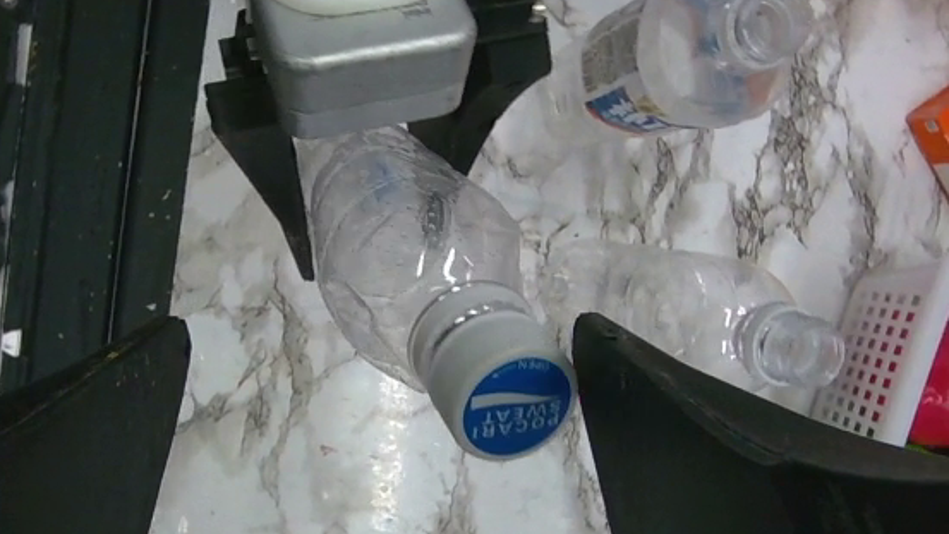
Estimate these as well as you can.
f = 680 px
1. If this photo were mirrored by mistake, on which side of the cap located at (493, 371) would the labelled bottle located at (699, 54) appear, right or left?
left
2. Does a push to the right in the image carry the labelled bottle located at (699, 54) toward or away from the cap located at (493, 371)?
away from
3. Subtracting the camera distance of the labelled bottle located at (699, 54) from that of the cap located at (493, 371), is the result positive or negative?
negative
